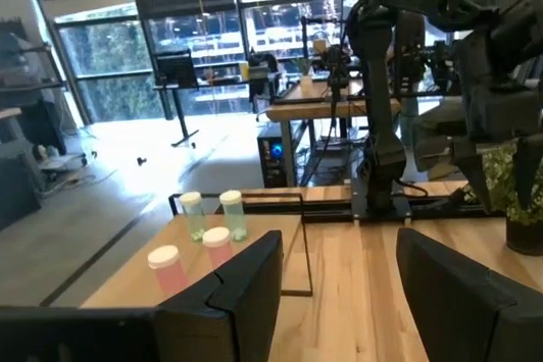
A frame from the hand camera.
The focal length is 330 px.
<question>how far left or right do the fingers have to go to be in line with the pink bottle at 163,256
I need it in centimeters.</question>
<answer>left by 14.3 centimeters</answer>
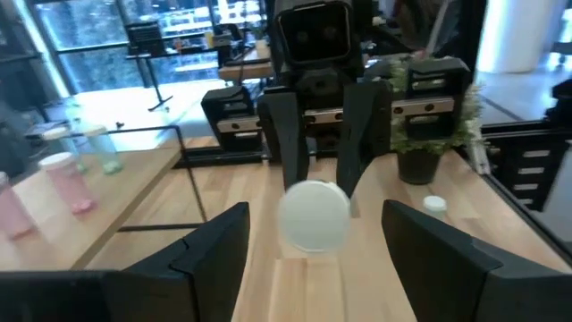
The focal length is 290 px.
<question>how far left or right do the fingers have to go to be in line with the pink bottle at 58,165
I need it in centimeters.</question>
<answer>left by 23.5 centimeters</answer>
